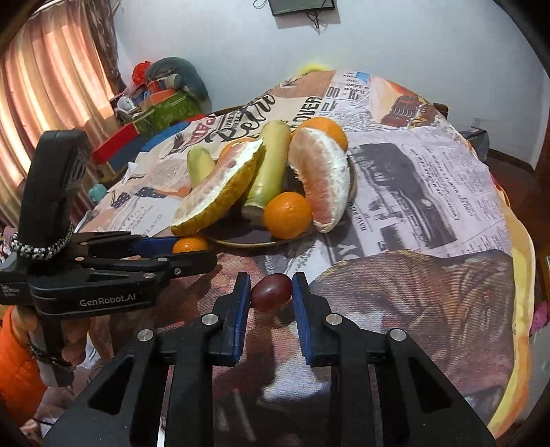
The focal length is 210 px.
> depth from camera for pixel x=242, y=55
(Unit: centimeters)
115.0 centimeters
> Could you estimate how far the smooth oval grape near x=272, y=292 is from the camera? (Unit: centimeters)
11.2 centimeters
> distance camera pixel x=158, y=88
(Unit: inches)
49.2 inches
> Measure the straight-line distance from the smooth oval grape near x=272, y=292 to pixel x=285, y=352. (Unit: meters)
0.045 meters
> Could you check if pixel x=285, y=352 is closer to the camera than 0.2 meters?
yes
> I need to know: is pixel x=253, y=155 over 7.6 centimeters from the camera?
yes
